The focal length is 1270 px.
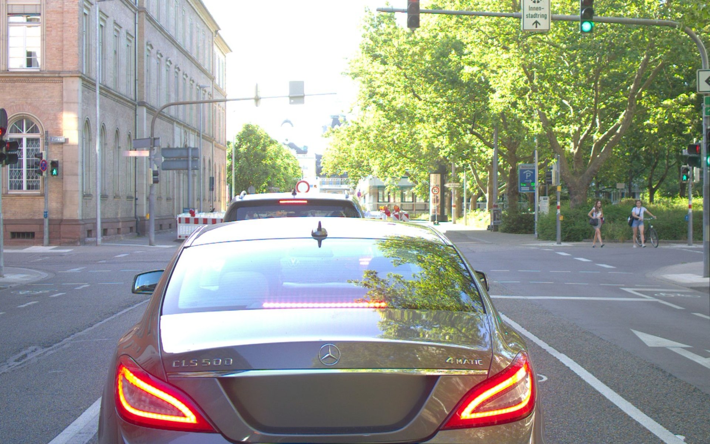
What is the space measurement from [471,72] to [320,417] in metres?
61.8

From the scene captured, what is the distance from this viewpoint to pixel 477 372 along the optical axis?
4.65 m

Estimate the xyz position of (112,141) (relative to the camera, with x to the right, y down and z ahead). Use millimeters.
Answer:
(-9369, -2932, 49529)

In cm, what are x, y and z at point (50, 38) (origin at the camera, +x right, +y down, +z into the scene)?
(-1067, -628, 4470)

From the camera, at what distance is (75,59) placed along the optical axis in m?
44.3

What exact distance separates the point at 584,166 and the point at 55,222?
72.1ft

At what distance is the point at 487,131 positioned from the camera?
228 feet

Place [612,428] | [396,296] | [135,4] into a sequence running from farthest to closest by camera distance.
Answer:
[135,4] > [612,428] > [396,296]

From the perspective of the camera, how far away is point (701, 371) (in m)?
11.9

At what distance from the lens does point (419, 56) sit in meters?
71.2

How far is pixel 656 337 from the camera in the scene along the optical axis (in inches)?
588

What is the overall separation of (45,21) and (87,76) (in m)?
2.49

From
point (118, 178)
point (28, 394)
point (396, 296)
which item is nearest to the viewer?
point (396, 296)

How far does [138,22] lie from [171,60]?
829cm

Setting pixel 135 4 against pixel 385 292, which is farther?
pixel 135 4

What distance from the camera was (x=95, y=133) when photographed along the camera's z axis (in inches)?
1785

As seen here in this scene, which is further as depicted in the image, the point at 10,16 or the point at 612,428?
the point at 10,16

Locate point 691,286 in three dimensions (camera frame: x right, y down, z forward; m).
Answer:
(6.64, 1.33, 24.85)

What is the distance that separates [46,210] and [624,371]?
116ft

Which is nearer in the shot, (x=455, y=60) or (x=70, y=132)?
(x=70, y=132)

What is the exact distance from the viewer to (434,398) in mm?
4602

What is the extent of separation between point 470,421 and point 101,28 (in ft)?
144

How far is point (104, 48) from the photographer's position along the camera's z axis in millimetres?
46990
